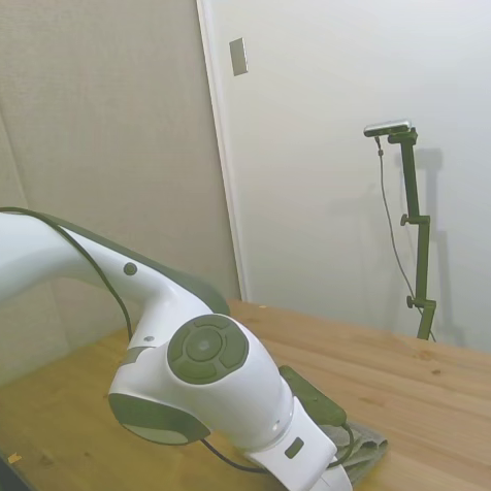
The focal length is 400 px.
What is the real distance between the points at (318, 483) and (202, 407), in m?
0.157
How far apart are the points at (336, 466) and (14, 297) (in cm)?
35.5
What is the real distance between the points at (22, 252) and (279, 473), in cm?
31.9
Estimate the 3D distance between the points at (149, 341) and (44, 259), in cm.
12.9
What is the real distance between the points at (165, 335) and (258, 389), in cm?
12.0
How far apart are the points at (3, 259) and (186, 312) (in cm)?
18.1
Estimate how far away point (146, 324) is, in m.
0.437
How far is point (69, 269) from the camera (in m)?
0.406
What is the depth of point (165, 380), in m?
0.359
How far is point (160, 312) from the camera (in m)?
0.442
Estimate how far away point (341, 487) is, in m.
0.425
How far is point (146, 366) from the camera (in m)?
0.381
